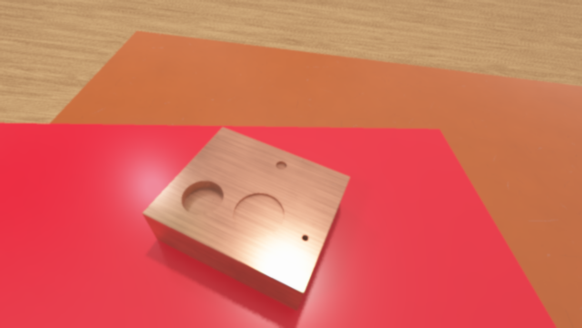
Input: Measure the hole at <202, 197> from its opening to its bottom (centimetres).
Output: 1.1 cm.
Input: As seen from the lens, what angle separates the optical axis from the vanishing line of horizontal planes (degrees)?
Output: 49 degrees.
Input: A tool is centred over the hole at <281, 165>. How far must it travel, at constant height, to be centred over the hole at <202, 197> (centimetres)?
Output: 8.4 cm.
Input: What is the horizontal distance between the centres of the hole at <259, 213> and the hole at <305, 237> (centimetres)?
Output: 4.7 cm.
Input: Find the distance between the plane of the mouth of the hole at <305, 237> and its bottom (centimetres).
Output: 1.0 cm.
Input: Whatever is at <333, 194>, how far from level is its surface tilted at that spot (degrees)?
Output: 0 degrees.
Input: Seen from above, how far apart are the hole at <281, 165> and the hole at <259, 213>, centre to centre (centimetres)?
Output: 6.2 cm.
